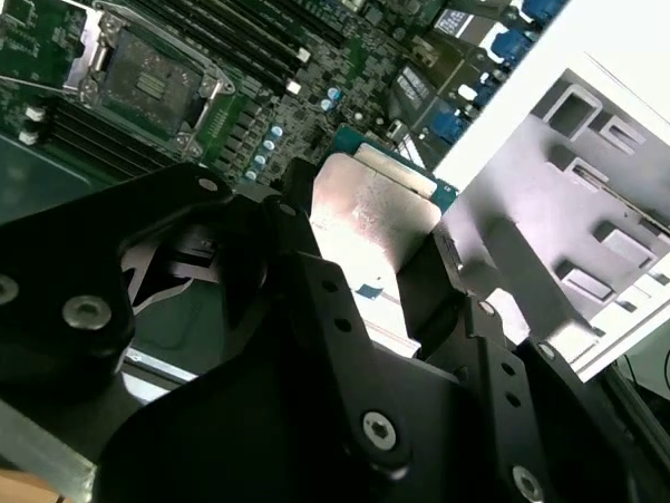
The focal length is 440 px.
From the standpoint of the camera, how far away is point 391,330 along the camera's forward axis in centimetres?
45.4

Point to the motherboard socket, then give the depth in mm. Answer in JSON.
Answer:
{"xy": [145, 80], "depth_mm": 307}

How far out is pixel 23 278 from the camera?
0.065 metres

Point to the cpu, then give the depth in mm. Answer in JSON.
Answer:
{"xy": [372, 220], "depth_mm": 152}

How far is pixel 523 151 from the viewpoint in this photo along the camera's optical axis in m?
0.350

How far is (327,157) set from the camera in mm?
139

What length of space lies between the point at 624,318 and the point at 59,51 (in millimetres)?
550

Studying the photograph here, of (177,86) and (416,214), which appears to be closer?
(416,214)

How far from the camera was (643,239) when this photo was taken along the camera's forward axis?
1.279 feet

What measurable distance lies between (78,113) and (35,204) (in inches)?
2.97

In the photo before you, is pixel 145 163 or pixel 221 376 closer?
pixel 221 376

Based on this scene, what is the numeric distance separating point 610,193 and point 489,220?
0.100 metres

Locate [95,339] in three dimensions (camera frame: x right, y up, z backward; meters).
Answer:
(-0.034, -0.012, -0.062)

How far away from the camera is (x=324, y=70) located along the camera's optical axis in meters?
0.306

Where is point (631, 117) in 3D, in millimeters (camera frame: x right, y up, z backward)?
(221, 100, -326)

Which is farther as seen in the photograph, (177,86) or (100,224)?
(177,86)

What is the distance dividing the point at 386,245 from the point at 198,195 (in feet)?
0.245

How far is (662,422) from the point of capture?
1673mm

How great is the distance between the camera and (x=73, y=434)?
59 millimetres
